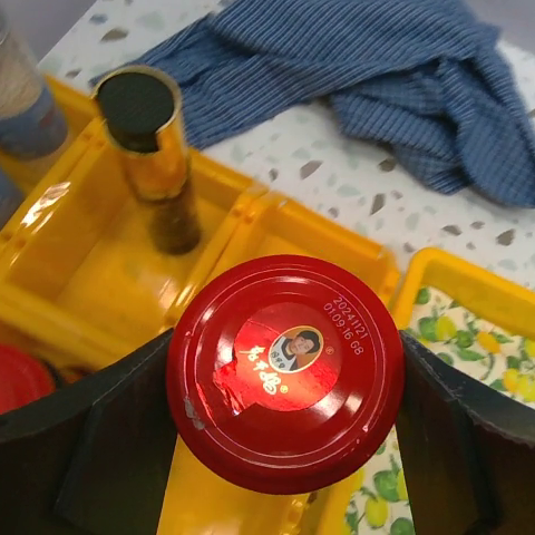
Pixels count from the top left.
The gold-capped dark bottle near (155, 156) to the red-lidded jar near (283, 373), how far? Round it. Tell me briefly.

Around 7 in, point to point.

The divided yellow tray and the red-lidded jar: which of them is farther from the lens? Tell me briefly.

That would be the divided yellow tray.

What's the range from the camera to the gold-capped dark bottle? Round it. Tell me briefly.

Close to 9 in.

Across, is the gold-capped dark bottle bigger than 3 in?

No.

